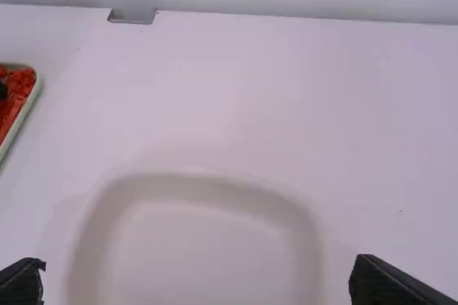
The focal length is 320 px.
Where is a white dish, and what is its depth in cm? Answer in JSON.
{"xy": [179, 181], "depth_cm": 27.8}
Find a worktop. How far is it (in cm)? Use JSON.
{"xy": [278, 62], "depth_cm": 38.4}
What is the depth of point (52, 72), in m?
0.396
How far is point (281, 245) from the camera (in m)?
0.268
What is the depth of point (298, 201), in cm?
25.1
